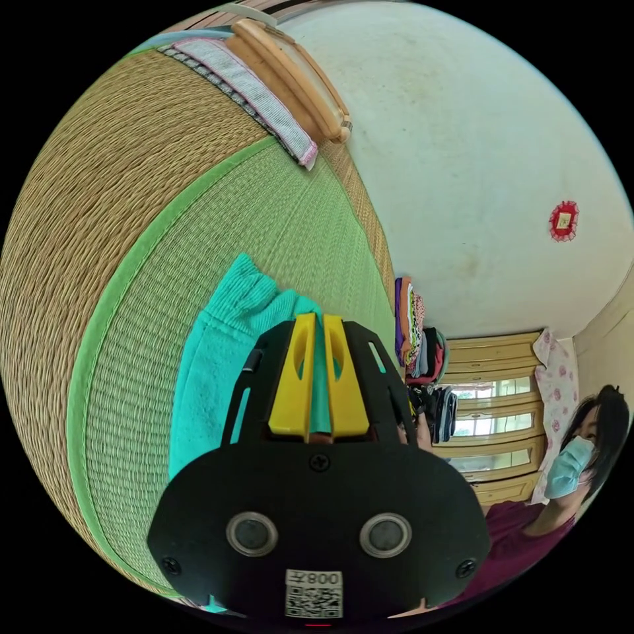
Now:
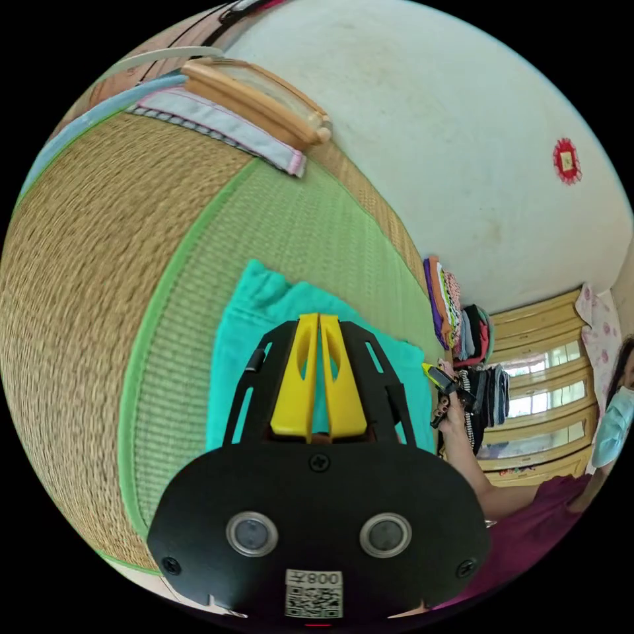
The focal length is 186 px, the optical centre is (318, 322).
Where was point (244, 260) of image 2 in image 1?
[232, 252]
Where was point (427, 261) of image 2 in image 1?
[400, 280]
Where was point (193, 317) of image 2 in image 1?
[158, 321]
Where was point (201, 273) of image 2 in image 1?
[177, 260]
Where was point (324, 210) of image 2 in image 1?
[323, 211]
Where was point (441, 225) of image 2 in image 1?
[422, 250]
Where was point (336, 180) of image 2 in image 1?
[339, 183]
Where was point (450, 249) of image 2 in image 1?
[424, 274]
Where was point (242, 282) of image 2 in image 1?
[225, 281]
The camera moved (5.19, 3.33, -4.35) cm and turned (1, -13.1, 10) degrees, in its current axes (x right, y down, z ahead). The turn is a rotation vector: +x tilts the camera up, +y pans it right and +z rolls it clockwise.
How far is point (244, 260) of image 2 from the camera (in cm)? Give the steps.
Same point in image 1: (232, 252)
Lens distortion: too large to triangulate
Depth by eye ≈ 31.0 cm
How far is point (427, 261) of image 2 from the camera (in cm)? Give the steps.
Same point in image 1: (400, 280)
Lens distortion: too large to triangulate
Depth by eye ≈ 153.6 cm
